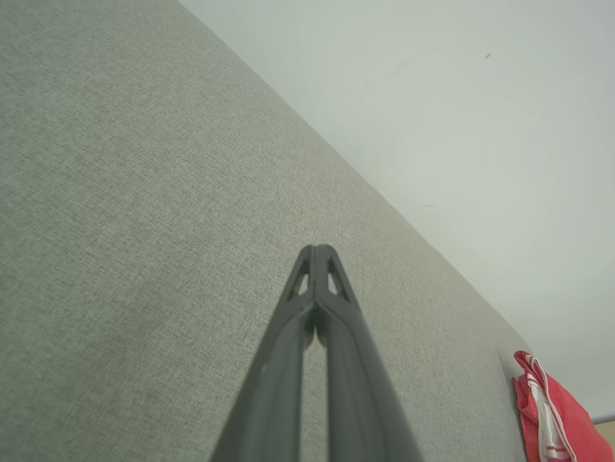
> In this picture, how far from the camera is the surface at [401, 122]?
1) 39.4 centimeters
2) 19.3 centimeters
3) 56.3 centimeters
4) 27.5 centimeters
3) 56.3 centimeters
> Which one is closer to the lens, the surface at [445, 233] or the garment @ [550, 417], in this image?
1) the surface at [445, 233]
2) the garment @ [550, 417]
2) the garment @ [550, 417]
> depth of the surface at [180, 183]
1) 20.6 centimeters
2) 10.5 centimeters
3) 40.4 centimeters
1) 20.6 centimeters
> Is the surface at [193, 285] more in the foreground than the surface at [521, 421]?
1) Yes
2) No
1) Yes
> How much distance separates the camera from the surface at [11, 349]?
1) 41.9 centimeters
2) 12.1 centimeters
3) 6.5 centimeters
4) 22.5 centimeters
2) 12.1 centimeters
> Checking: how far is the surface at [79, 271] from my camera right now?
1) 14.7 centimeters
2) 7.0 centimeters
1) 14.7 centimeters
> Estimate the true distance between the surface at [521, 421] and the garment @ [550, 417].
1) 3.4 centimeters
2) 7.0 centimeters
1) 3.4 centimeters
